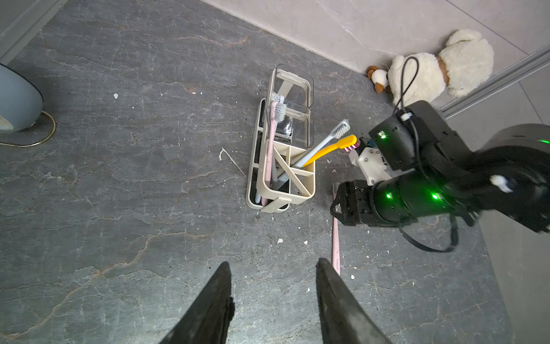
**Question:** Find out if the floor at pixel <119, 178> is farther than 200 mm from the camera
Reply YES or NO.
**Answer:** YES

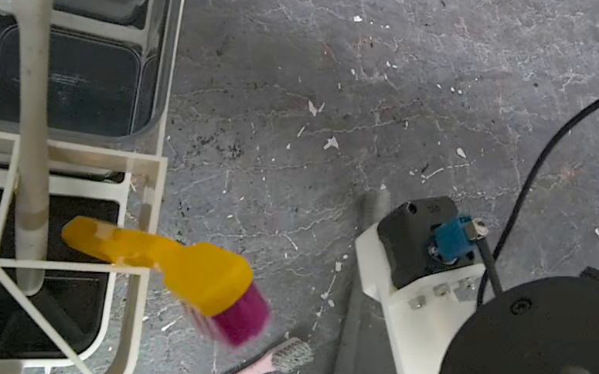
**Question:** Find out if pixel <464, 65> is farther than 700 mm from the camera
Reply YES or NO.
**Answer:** NO

